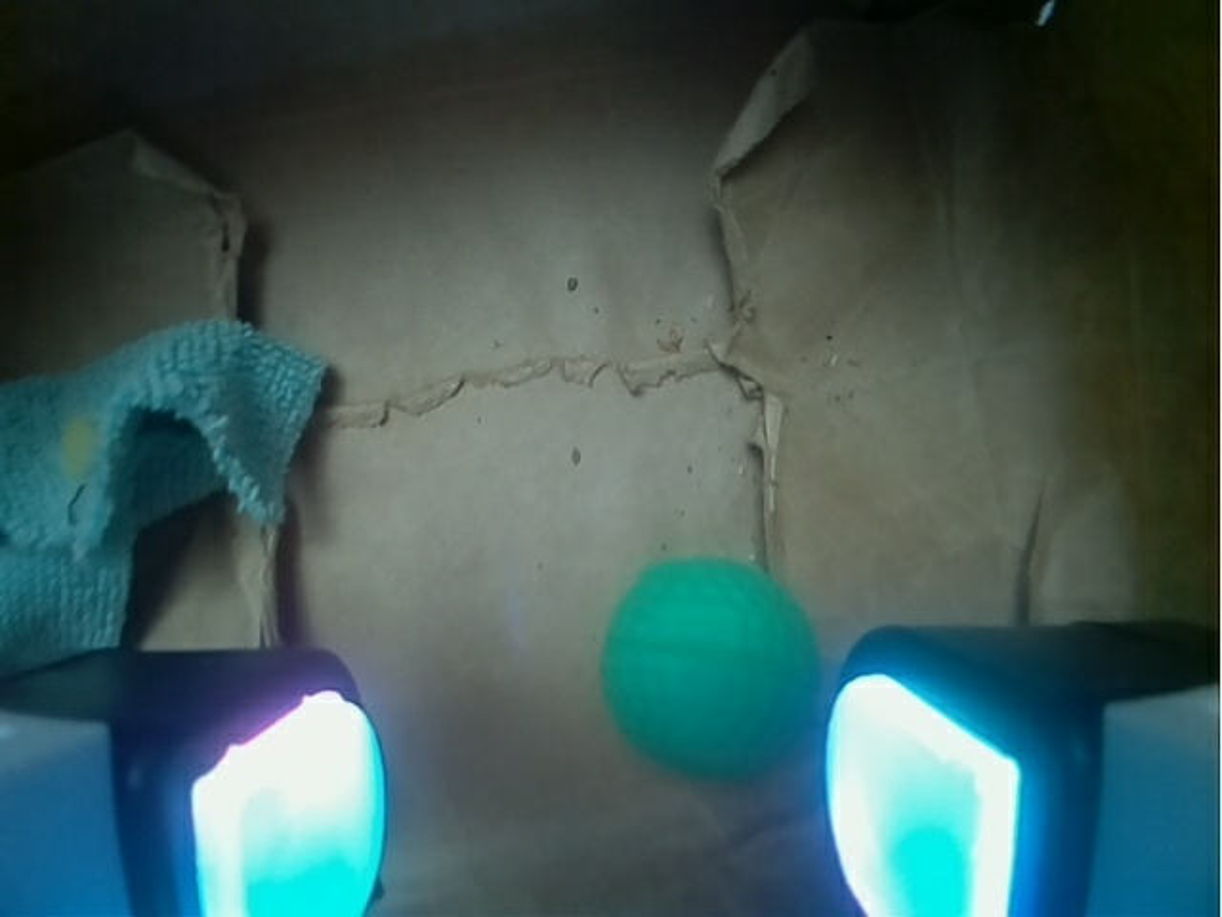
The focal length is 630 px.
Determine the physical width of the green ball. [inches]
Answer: About 1.5 in
